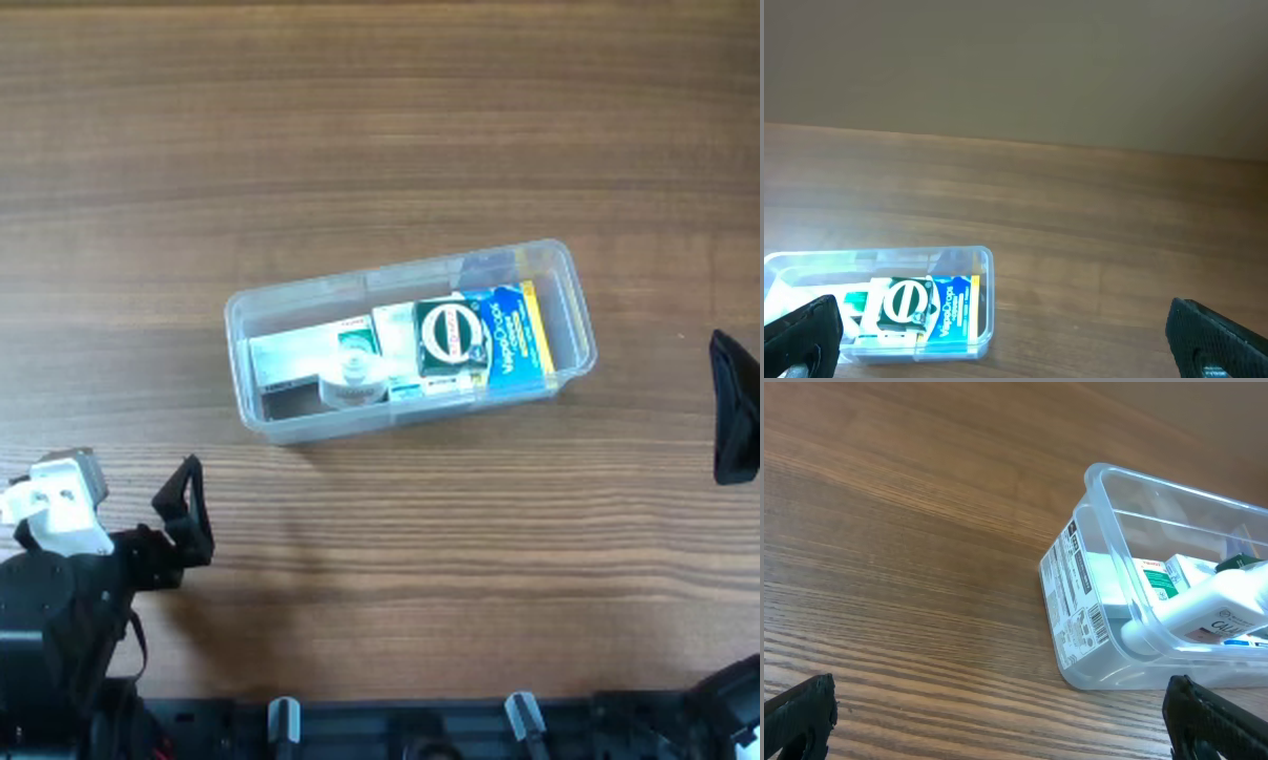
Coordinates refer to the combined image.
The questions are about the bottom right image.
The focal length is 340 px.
Distance the end effector must still advance to draw level with the bottle at column 1222, row 597 in metres?
Around 0.096 m.
Exercise: find the lateral displacement from the fingertips to the bottle at column 1222, row 597. Use metres.
Right by 0.126 m.
